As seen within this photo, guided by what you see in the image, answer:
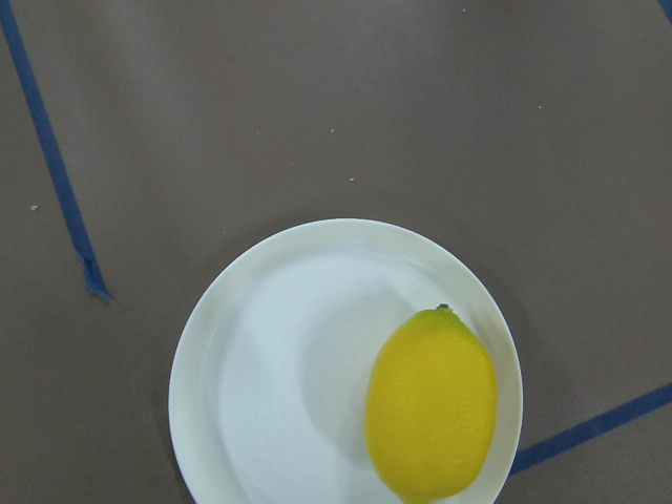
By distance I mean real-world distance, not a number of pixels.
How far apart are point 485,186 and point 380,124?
0.071m

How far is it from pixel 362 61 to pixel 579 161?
0.142 m

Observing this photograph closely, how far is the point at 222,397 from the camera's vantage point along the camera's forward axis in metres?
0.265

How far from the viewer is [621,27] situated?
30.3 cm

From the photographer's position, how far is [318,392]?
26.7cm

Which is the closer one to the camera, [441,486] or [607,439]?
[441,486]

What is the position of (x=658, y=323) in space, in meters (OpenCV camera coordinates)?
(0.184, 0.040, 0.277)

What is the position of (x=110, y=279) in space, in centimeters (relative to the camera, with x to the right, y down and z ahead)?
(-12.6, 1.4, 27.2)

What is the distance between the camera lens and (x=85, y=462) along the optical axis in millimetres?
258

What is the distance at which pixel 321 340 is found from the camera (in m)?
0.270

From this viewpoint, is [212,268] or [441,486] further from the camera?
[212,268]

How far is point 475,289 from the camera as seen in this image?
0.890ft

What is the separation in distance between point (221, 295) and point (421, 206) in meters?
0.124

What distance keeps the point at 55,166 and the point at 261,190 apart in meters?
0.121

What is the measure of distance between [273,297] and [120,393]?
97 mm

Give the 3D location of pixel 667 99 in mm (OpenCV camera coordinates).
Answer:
(203, -95, 297)

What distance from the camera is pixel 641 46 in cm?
30.2

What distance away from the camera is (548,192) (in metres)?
0.284

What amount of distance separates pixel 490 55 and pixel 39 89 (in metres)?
0.271

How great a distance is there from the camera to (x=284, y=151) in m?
0.284

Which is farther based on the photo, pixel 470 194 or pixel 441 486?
pixel 470 194
